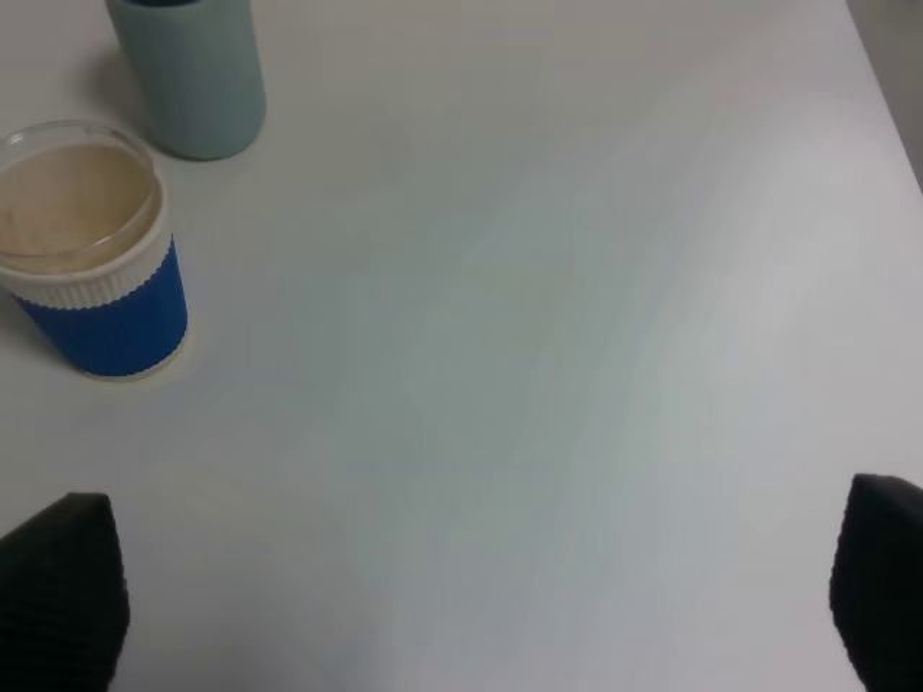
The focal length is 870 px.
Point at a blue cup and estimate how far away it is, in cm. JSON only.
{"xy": [107, 302], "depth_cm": 33.1}
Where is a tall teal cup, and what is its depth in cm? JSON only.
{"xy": [191, 49], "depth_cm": 39.8}
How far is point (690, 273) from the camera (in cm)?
44.4
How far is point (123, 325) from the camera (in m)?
0.348
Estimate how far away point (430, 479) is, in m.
0.365
